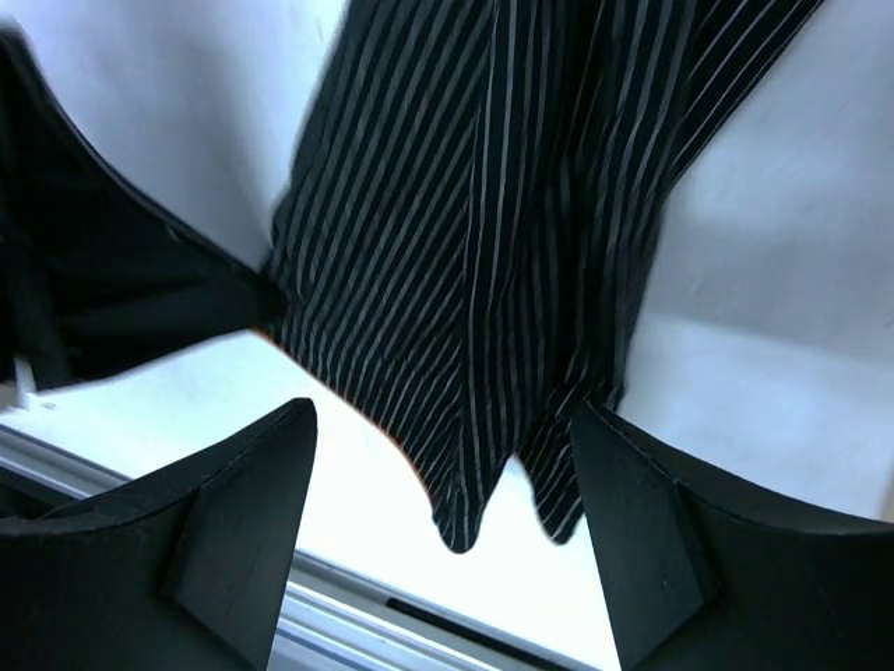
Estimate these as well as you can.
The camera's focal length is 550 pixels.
The separation between the fingertips and the underwear seen at (x=475, y=210) measures 0.059 meters.
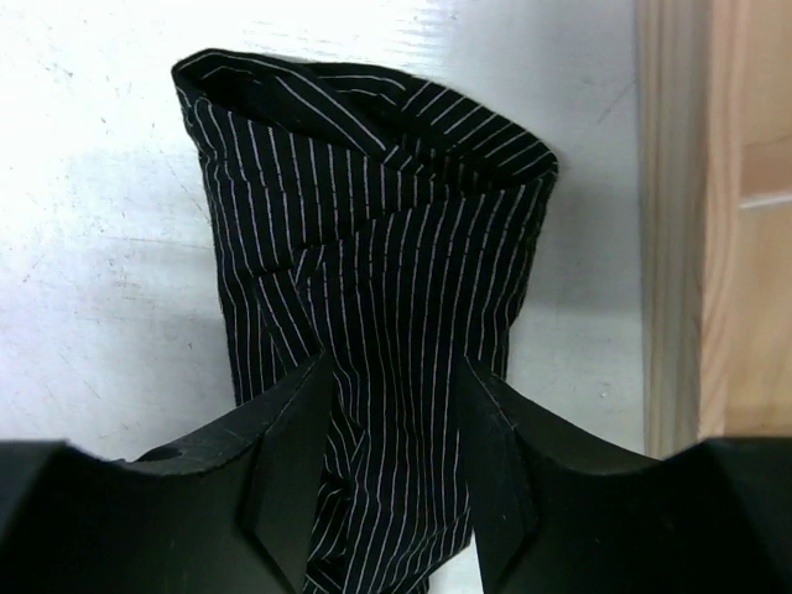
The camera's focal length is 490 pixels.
The separation between the fingertips and the fabric seen at (x=373, y=236) measures 0.040 meters.
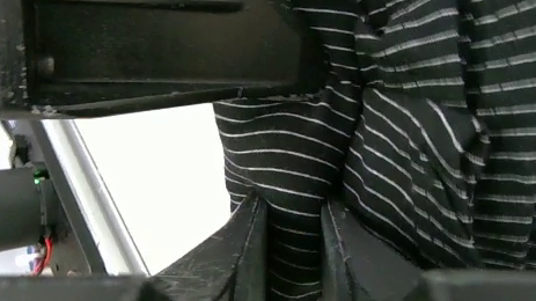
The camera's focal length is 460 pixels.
The separation between the fingertips and the underwear seen at (x=450, y=115) measures 0.067 meters.
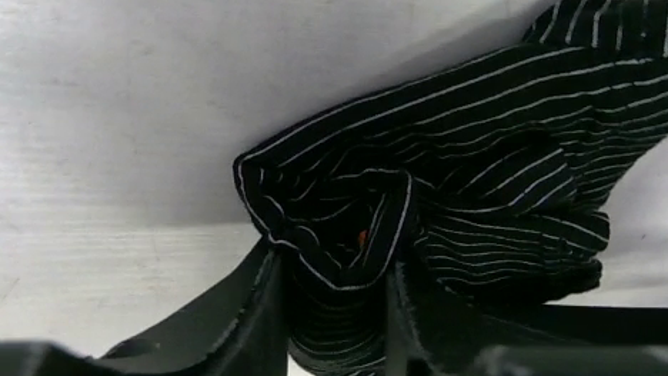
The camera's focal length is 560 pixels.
The separation between the fingertips and the underwear measures 0.041 meters.
